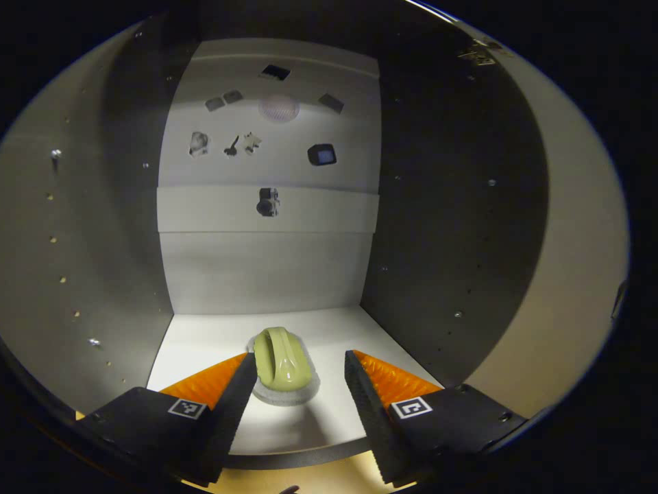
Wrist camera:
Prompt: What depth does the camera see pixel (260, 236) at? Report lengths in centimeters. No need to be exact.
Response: 32cm

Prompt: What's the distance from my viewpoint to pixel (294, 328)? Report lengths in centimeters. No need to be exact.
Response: 33cm

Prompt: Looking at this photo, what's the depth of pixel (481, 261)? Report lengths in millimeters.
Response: 184mm

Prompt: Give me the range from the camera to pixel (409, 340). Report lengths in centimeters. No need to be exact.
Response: 28cm

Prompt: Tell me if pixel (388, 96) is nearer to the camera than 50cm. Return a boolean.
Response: True

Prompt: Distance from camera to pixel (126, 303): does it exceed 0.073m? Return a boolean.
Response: True

